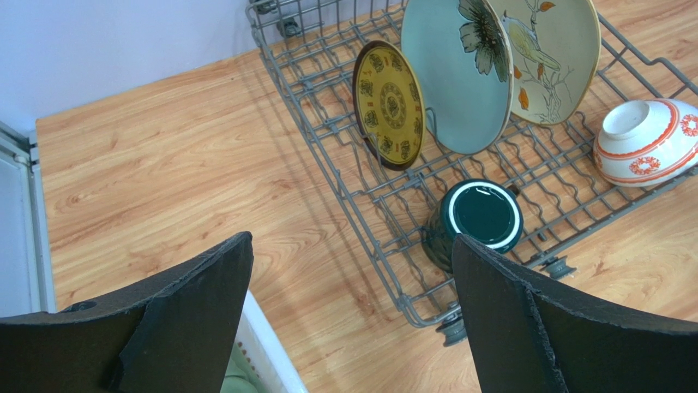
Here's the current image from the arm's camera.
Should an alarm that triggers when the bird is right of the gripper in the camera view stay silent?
no
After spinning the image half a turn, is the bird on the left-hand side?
yes
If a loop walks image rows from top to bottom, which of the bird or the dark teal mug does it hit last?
the dark teal mug
